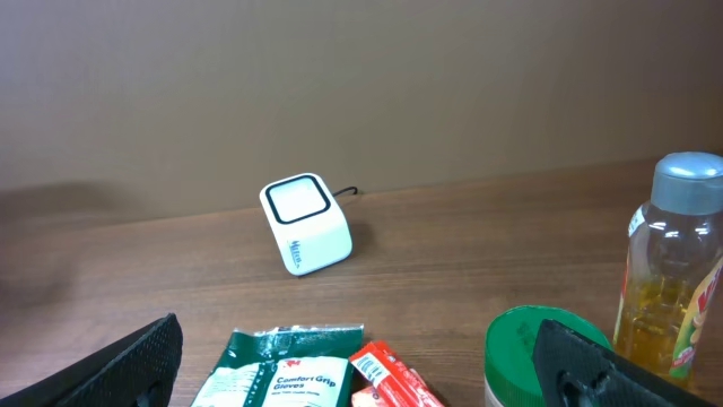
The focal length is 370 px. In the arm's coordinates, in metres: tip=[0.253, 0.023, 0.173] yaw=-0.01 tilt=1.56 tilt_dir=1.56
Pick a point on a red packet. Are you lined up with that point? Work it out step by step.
Red packet: at (402, 390)
Spot straight below the gripper: below the picture
Error right in the picture ≈ 0.003 m
Error up in the picture ≈ 0.100 m
Picture right, in the arm's axes = (cos(yaw), sin(yaw)) = (cos(-0.01), sin(-0.01)) = (1.000, -0.010)
Picture up, in the arm's axes = (-sin(yaw), cos(yaw)) = (0.010, 1.000)
Move = error right · picture right + error up · picture up = 0.003 · (1.000, -0.010) + 0.100 · (0.010, 1.000) = (0.004, 0.100) m
Target = tip + move = (0.253, 0.023) + (0.004, 0.100) = (0.257, 0.123) m
Distance to move = √(0.004² + 0.100²) = 0.100 m
Lined up (within 0.02 m)? 0.100 ≥ 0.02, so no
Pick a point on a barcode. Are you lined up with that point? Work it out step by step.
Barcode: at (367, 363)
Spot straight below the gripper: below the picture
Error right in the picture ≈ -0.021 m
Error up in the picture ≈ 0.128 m
Picture right, in the arm's axes = (cos(yaw), sin(yaw)) = (cos(-0.01), sin(-0.01)) = (1.000, -0.010)
Picture up, in the arm's axes = (-sin(yaw), cos(yaw)) = (0.010, 1.000)
Move = error right · picture right + error up · picture up = -0.021 · (1.000, -0.010) + 0.128 · (0.010, 1.000) = (-0.020, 0.128) m
Target = tip + move = (0.253, 0.023) + (-0.020, 0.128) = (0.233, 0.151) m
Distance to move = √((-0.020)² + 0.128²) = 0.130 m
Lined up (within 0.02 m)? 0.130 ≥ 0.02, so no
